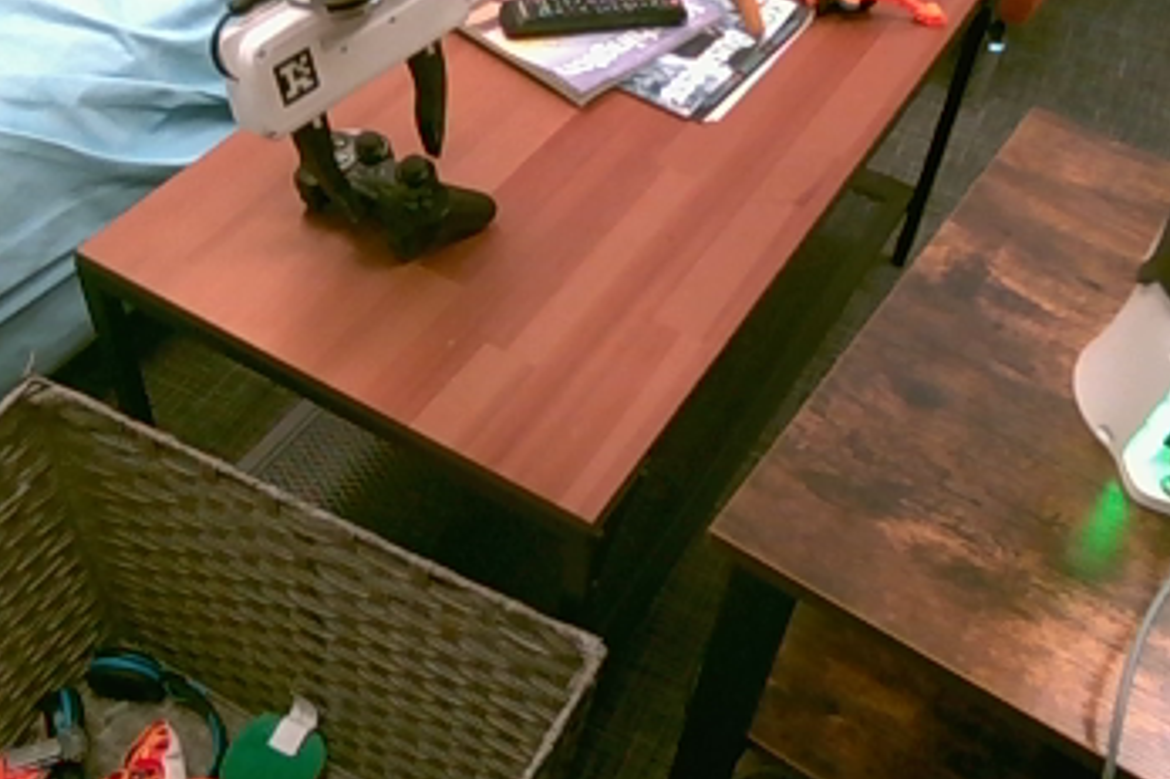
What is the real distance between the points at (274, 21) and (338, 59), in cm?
5.7
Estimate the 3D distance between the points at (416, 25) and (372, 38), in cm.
3.9
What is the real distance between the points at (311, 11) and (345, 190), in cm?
14.2
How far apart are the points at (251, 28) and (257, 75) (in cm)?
3.0
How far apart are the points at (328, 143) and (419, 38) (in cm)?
9.9
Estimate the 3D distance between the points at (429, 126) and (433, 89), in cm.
3.4
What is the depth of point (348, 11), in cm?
87.2
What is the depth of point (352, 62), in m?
0.902
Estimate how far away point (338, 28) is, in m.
0.885
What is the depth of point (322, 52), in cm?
88.1
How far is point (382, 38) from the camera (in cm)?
91.4
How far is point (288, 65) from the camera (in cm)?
86.7
